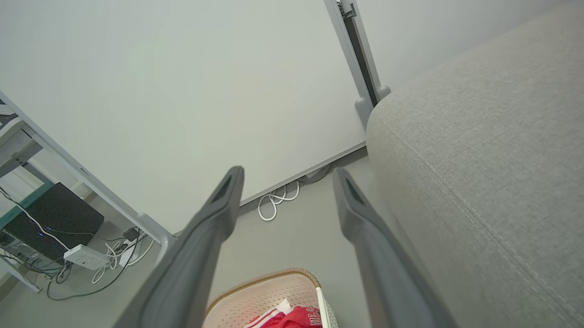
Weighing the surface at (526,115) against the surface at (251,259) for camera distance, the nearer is the surface at (526,115).
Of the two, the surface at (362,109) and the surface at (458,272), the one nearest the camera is the surface at (458,272).
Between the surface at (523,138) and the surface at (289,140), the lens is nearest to the surface at (523,138).
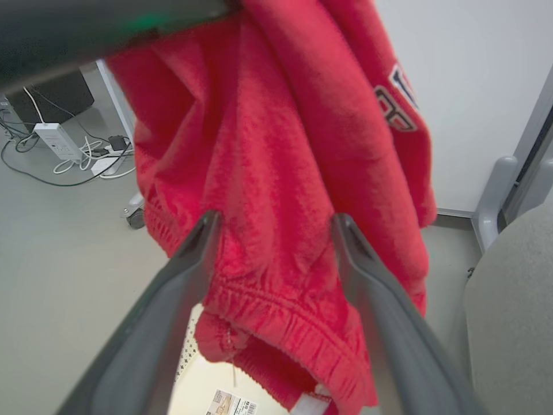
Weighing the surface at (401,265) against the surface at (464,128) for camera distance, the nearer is the surface at (401,265).
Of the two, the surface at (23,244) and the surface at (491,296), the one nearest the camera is the surface at (491,296).
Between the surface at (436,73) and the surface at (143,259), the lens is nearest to the surface at (436,73).
